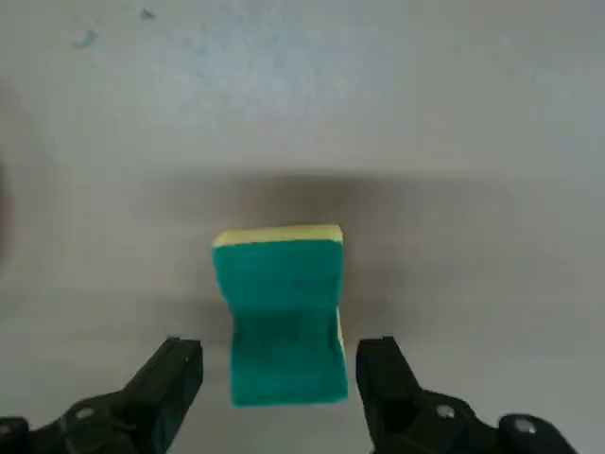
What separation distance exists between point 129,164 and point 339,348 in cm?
15.6

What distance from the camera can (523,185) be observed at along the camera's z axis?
20.8cm

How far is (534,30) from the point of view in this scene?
18.9 centimetres

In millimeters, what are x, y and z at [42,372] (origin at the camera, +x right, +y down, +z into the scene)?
(-168, 90, 231)

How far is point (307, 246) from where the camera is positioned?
0.619 ft

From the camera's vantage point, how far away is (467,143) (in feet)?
0.663

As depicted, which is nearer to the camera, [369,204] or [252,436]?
[369,204]

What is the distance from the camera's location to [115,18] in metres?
0.185

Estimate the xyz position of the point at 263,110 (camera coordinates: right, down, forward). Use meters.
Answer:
(-0.023, -0.065, 0.196)

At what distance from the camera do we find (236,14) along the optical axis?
0.607ft

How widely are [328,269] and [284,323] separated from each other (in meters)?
0.039

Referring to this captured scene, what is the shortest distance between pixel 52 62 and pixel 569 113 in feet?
0.913

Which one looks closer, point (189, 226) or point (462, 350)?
point (189, 226)

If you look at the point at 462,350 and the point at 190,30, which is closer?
the point at 190,30

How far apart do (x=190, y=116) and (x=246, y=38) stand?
0.164 feet

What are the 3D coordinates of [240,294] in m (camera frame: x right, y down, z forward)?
(-0.034, 0.034, 0.194)

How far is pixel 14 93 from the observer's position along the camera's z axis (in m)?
0.192

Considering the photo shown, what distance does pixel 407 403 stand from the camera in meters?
0.098

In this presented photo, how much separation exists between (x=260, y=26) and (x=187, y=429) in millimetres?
251

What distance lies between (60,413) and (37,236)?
0.120 m

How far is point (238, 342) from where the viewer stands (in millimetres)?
202
